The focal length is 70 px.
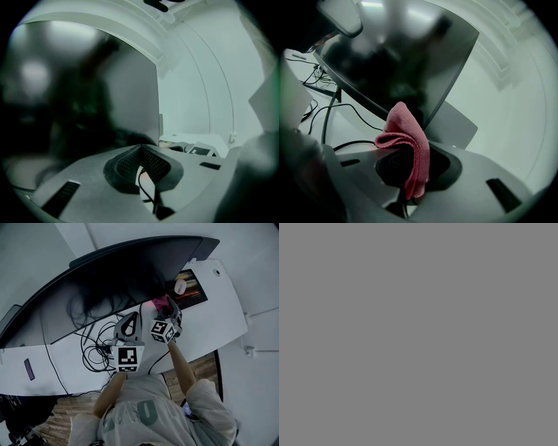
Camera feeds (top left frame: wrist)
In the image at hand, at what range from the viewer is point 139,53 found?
0.581ft

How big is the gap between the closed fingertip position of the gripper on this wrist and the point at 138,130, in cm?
5.9

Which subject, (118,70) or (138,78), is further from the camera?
(138,78)

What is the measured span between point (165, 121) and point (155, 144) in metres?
0.762

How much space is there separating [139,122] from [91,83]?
135mm

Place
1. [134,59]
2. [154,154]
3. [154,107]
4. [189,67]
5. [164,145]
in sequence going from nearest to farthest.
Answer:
1. [154,154]
2. [134,59]
3. [154,107]
4. [164,145]
5. [189,67]

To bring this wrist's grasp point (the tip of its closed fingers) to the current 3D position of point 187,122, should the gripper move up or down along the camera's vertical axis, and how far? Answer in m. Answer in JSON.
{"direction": "down", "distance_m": 0.084}

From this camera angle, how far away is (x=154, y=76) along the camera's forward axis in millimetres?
229

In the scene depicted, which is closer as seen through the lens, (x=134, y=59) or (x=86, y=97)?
(x=86, y=97)

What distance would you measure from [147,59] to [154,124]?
9.52 inches

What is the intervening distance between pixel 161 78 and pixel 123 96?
989 millimetres

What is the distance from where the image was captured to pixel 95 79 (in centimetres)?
10.0

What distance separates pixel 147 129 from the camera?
19.4 cm

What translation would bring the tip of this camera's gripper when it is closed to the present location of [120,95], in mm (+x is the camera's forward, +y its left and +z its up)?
(25, 47, 88)

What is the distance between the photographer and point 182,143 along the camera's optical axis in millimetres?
205

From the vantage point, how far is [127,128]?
0.145m

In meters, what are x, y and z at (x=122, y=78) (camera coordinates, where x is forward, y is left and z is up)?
(0.136, 0.038, 0.075)

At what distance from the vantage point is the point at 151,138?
0.206m

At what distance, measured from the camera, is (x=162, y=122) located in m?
0.688

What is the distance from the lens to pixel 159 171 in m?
0.062

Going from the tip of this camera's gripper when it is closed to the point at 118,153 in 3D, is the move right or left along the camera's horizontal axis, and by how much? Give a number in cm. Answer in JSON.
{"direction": "left", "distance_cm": 3.5}

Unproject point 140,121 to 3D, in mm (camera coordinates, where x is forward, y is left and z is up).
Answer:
(172, -2, -26)

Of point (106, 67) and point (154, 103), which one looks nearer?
point (106, 67)

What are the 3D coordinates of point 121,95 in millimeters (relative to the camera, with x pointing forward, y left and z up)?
(136, 38, 35)

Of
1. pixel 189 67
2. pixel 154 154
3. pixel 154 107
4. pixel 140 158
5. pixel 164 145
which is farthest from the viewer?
pixel 189 67

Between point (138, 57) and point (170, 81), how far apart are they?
835mm

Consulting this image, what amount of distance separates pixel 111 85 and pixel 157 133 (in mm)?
211
